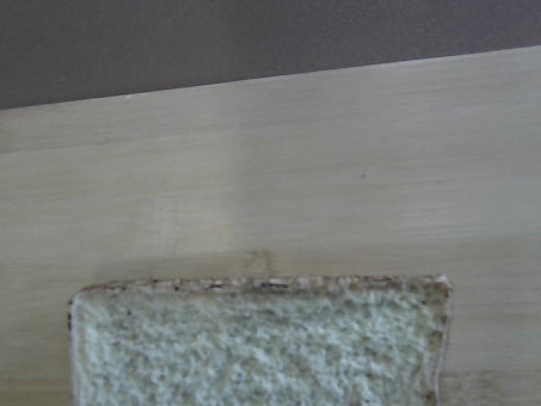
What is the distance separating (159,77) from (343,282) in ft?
0.326

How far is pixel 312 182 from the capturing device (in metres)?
0.170

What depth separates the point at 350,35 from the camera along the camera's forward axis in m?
0.184

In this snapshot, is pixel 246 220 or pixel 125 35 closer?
pixel 246 220

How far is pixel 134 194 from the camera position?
0.184 m

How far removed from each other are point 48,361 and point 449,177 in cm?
14.1

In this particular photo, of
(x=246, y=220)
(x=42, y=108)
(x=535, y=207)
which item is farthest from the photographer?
(x=42, y=108)

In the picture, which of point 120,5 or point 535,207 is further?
point 120,5

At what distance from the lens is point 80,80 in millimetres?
207

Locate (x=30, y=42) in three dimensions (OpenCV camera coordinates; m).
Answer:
(-0.088, -0.059, 0.214)

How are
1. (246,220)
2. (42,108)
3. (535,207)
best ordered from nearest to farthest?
(535,207) → (246,220) → (42,108)

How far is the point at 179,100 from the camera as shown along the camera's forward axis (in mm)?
184

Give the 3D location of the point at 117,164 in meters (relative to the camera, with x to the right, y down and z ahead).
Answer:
(-0.050, -0.013, 0.186)

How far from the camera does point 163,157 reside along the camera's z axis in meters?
0.183

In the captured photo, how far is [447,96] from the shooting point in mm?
163

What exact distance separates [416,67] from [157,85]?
0.090m

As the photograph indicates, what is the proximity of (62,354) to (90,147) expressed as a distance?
0.068 m

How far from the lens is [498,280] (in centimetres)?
15.4

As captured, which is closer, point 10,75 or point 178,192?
point 178,192

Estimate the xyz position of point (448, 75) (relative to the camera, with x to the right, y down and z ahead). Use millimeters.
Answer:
(54, -38, 164)

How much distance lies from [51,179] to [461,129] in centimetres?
13.4

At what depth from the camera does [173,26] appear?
0.656 ft

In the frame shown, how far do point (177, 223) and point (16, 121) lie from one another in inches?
2.72
